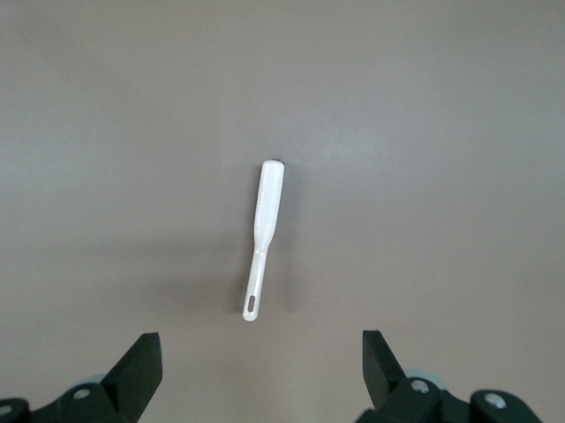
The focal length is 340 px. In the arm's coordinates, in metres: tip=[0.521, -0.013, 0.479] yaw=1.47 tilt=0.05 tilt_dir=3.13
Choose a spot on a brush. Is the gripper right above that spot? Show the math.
Brush: pixel (263, 233)
Where the gripper would land: (278, 228)
Gap right in the picture ≈ -0.025 m
Gap up in the picture ≈ -0.005 m
Picture right, in the arm's axes = (cos(yaw), sin(yaw)) = (cos(1.47), sin(1.47)) = (0.101, 0.995)
Picture up, in the arm's axes = (-sin(yaw), cos(yaw)) = (-0.995, 0.101)
Move = gap right * picture right + gap up * picture up = -0.025 * (0.101, 0.995) + (-0.005) * (-0.995, 0.101) = (0.002, -0.025) m
New position = tip + move = (0.521, -0.013) + (0.002, -0.025) = (0.523, -0.038) m
Distance to move = sqrt(0.002^2 + (-0.025)^2) = 0.025 m
Lined up (within 0.02 m)? 0.025 >= 0.02, so no
